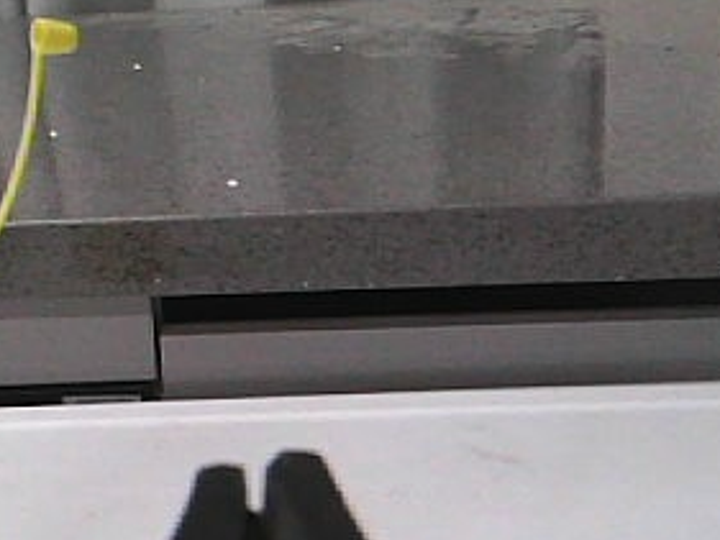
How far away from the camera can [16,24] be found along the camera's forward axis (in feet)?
3.609

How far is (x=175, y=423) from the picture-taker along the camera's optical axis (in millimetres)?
593

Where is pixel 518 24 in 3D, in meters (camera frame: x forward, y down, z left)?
(0.991, -0.192, -0.124)

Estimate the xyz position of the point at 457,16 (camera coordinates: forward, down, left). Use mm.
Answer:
(1040, -209, -80)

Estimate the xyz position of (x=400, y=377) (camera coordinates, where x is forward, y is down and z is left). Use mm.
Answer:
(626, 53, -20)

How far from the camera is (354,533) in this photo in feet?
0.319

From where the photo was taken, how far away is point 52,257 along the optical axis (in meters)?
0.581

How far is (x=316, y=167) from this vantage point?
0.647 meters

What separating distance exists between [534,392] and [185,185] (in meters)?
0.196

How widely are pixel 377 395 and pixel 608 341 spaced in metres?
0.113

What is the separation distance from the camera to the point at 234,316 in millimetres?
632

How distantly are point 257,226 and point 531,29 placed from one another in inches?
18.38

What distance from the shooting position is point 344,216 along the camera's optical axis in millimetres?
578

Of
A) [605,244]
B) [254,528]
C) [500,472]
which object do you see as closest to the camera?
[254,528]

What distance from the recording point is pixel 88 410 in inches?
23.86

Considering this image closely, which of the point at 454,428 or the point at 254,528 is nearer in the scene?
the point at 254,528

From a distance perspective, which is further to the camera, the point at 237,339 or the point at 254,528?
the point at 237,339

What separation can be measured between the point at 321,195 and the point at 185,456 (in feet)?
0.454

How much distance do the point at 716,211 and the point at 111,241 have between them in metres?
0.275

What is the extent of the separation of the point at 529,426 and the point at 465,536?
93 mm

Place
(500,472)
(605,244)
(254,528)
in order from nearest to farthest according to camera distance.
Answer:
(254,528) < (500,472) < (605,244)

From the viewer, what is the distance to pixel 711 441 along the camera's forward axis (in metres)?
0.565
